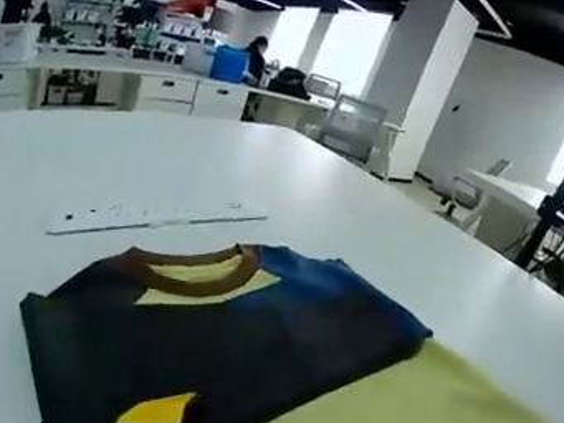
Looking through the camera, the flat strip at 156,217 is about 393 mm away.
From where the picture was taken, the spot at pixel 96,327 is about 217 mm away.
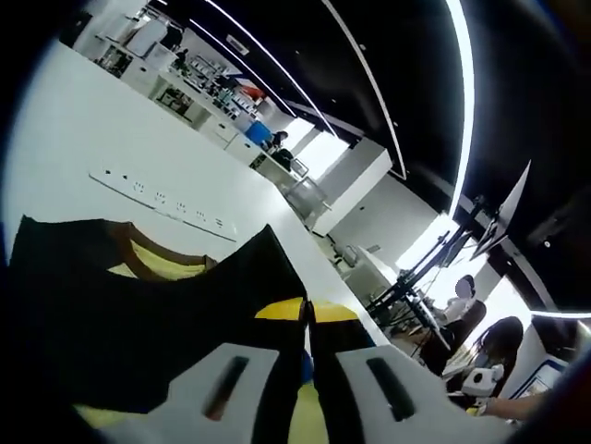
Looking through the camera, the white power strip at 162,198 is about 246 mm away.
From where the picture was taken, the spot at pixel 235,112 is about 4734 mm away.
